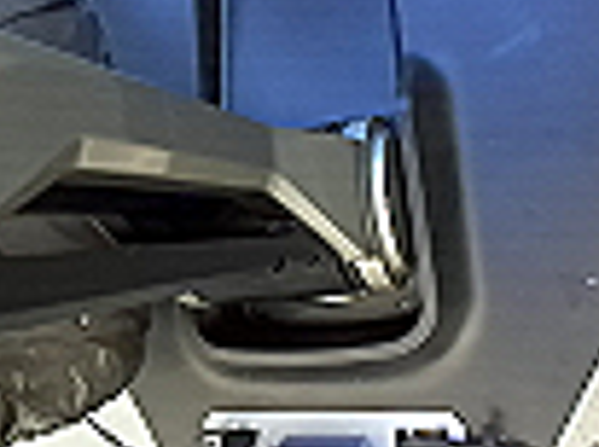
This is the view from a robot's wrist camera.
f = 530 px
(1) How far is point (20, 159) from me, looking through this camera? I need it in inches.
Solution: I'd say 5.9 inches.
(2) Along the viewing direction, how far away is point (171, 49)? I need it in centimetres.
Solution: That's 52.8 centimetres.
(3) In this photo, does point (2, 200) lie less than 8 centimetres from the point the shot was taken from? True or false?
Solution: false
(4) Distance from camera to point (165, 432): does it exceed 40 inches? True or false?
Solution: false
